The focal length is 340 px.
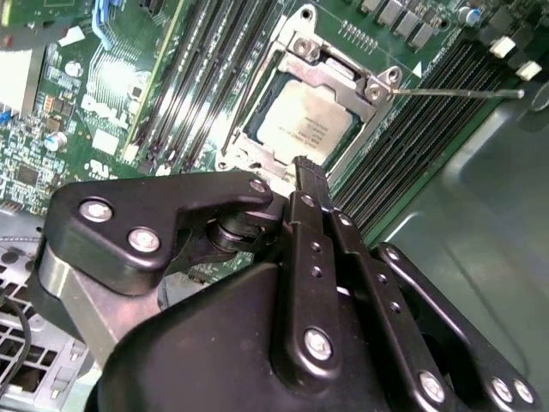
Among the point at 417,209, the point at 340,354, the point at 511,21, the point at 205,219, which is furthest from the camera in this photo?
the point at 417,209

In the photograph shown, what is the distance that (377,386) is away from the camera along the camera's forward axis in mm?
71

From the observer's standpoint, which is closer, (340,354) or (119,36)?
(340,354)

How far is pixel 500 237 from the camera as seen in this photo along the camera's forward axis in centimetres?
15.9

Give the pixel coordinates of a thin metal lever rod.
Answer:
(455, 93)

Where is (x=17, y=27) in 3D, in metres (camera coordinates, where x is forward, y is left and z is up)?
(0.113, 0.086, 0.059)

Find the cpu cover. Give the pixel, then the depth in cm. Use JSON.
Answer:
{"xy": [340, 76], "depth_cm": 17.2}

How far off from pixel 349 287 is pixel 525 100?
0.157 m

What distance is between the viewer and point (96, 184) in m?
0.078

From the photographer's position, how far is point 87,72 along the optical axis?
17.5 centimetres

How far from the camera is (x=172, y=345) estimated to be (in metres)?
0.057

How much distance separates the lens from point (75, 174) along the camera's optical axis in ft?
0.678

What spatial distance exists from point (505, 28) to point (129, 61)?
18.6 cm

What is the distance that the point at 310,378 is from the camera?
2.33 inches

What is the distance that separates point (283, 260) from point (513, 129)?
6.46 inches

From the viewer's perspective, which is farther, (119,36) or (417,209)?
(417,209)

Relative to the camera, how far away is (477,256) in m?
0.165

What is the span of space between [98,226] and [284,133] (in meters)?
0.133

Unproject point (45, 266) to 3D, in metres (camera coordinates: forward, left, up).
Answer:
(0.073, 0.049, -0.013)
